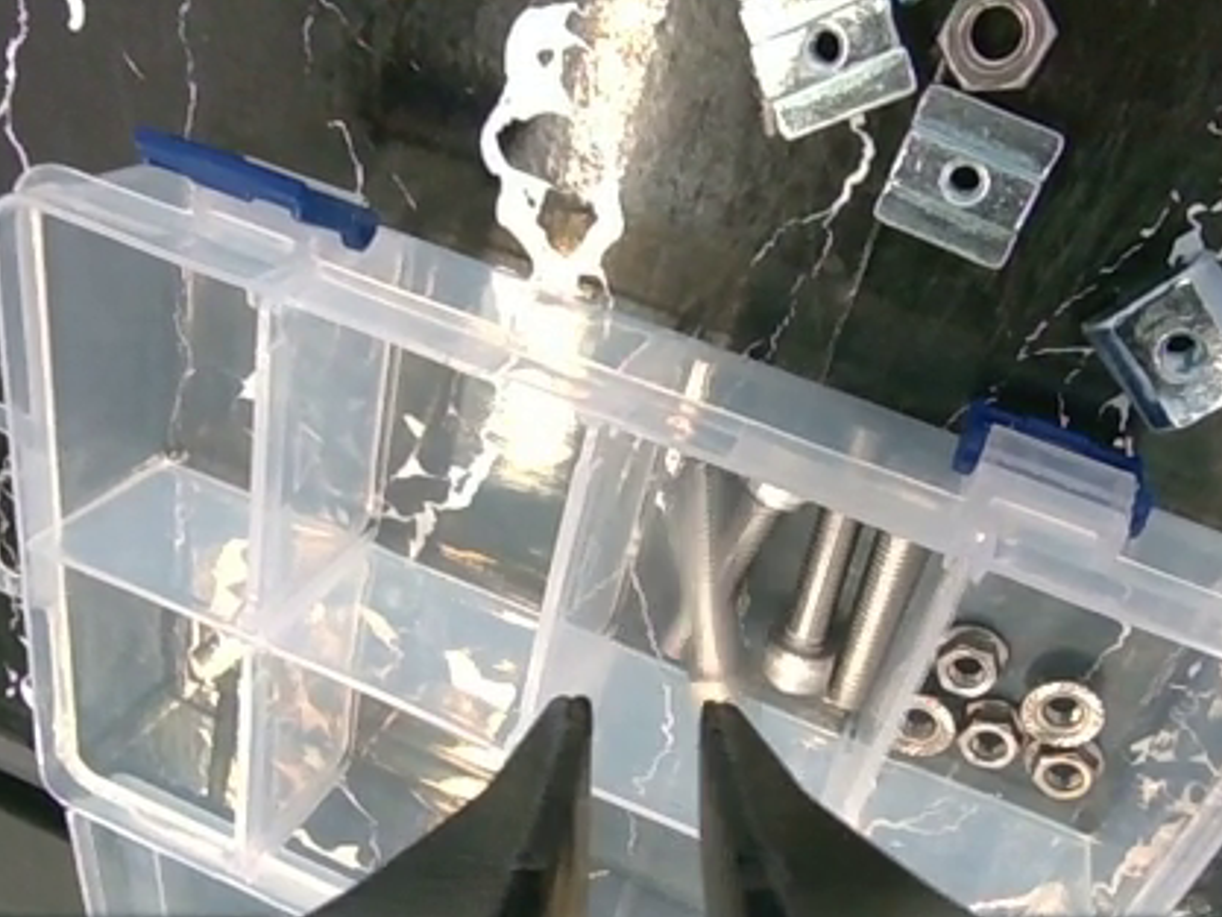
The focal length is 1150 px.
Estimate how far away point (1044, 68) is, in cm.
15.2
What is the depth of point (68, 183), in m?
0.169
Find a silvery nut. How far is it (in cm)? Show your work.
Pixel: (974, 654)
Opposite edges: (955, 696), (987, 630)
Span in pixels = √((987 - 955)² + (696 - 630)²) = 73 px
Real span ≈ 1.2 cm
Depth = focal length · real span / span in pixels = 1150 · 1.2 / 73 = 18.9 cm
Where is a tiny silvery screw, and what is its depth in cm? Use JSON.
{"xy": [798, 666], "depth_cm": 19.6}
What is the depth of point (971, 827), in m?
0.206
